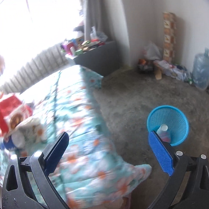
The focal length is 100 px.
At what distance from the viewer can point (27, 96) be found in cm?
41.2

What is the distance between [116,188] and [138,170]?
8.4cm

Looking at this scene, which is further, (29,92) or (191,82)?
(191,82)

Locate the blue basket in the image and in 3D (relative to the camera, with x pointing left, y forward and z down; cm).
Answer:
[175, 122], at (-45.1, 50.2, 11.3)

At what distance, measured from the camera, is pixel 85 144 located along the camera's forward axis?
19.9 centimetres

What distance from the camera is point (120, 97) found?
0.930 metres

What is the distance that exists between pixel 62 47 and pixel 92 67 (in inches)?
37.27

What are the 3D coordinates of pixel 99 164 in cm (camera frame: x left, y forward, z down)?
(1.2, 16.7, 11.6)

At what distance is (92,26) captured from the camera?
0.999 meters

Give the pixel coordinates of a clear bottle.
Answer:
[163,130]

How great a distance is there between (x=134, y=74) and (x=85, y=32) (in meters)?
0.857

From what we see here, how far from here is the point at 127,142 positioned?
640 millimetres

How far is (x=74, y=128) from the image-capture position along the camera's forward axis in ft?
0.765

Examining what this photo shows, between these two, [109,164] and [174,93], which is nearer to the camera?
[109,164]

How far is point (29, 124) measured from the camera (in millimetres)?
188

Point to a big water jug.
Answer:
(202,71)

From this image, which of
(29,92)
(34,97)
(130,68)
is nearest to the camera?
(34,97)

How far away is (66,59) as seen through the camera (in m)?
2.035

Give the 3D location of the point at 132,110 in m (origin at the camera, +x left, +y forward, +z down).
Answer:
(-0.232, 0.801, 0.051)

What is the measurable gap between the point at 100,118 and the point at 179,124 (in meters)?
0.520
